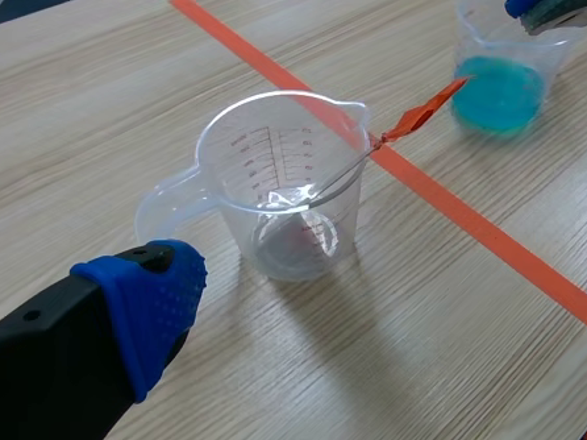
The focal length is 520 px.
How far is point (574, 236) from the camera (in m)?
0.363
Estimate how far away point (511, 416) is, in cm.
28.4
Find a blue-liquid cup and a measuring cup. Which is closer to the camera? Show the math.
Blue-liquid cup: pixel (512, 66), depth ≈ 37.8 cm
Measuring cup: pixel (275, 145), depth ≈ 32.8 cm
Depths: 32.8 < 37.8
Closer: measuring cup
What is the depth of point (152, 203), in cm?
26.8
